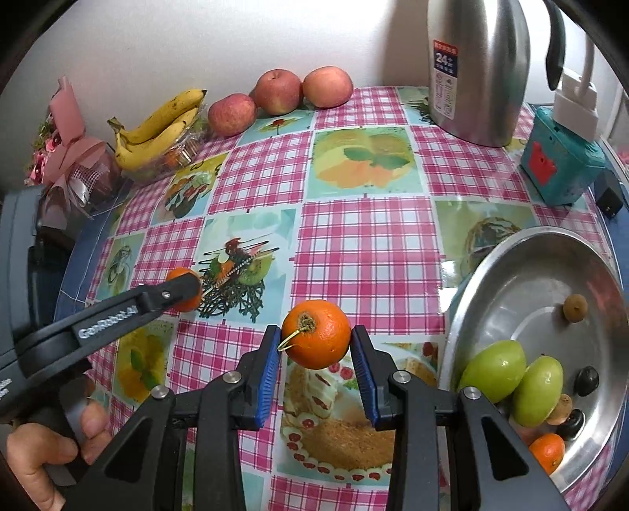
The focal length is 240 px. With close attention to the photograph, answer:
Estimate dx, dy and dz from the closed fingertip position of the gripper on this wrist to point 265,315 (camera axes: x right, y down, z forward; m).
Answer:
(-0.041, 0.001, 0.064)

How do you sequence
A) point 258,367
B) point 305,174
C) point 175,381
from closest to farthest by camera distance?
point 258,367, point 175,381, point 305,174

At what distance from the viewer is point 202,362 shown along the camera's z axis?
0.630ft

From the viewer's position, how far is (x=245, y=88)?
0.317 metres

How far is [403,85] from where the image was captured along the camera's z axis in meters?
0.285

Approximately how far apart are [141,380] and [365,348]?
10.10 inches

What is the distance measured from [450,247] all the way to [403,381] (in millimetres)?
140

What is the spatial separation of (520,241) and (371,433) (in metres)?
0.175

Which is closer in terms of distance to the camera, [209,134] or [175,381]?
[175,381]

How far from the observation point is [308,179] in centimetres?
23.9

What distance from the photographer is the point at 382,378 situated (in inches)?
3.10

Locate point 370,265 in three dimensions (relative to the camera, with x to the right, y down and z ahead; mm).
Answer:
(45, -4, 186)

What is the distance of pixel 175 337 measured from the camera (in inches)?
8.26

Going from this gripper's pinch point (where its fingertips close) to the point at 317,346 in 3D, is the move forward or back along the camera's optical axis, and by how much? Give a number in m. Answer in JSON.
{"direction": "back", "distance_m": 0.023}

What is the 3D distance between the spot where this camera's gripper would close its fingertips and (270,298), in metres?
0.080

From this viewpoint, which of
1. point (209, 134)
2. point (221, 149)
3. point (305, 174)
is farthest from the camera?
point (209, 134)

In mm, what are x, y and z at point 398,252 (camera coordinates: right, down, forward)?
(68, -14, 184)

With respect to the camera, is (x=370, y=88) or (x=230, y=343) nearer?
(x=230, y=343)

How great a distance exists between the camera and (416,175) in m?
0.207

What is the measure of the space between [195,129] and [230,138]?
0.218 ft

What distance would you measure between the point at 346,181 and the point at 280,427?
22.6 cm

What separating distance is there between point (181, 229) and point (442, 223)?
29.0 centimetres

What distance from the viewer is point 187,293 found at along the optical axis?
15.4cm

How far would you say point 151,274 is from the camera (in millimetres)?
256

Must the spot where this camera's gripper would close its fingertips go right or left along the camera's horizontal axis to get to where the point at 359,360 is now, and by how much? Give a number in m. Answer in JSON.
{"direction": "right", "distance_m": 0.019}

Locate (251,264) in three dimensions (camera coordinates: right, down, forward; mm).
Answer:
(-58, -6, 218)

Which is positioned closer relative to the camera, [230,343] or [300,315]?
[300,315]
